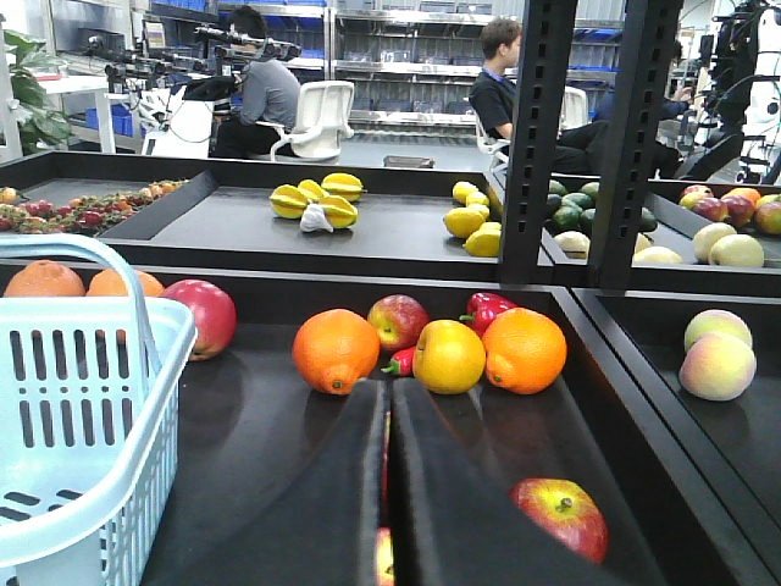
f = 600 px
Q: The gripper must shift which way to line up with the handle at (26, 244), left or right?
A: Left
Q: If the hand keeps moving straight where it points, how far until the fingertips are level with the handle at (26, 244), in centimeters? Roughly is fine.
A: 24 centimeters
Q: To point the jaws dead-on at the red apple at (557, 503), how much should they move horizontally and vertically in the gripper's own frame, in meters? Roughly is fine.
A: Right 0.12 meters, down 0.23 meters
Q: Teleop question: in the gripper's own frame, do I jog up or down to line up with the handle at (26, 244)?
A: Down
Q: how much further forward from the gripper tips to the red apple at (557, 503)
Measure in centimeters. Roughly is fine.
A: 23 centimeters
